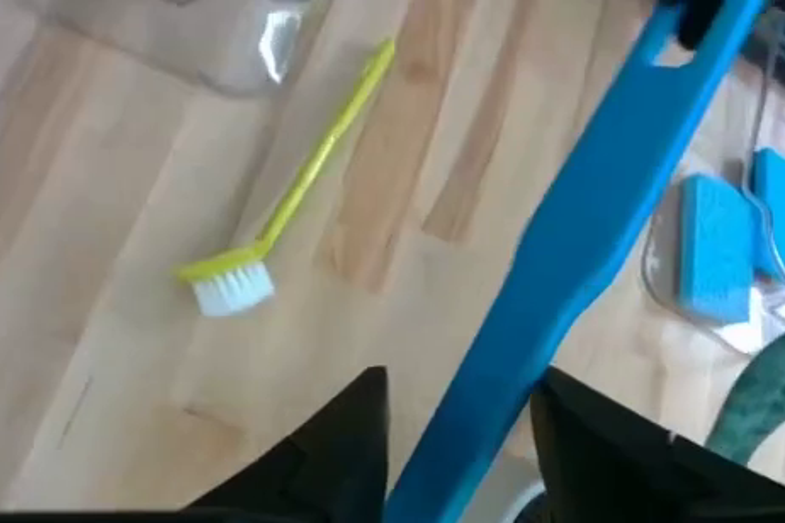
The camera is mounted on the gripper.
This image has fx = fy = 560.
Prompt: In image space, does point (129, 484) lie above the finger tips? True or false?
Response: False.

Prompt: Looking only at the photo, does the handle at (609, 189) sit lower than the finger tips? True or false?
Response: False.

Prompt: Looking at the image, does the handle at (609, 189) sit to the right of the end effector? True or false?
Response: True.

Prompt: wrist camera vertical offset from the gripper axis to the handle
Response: Up 0.038 metres.

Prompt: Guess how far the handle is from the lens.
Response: 0.108 metres.

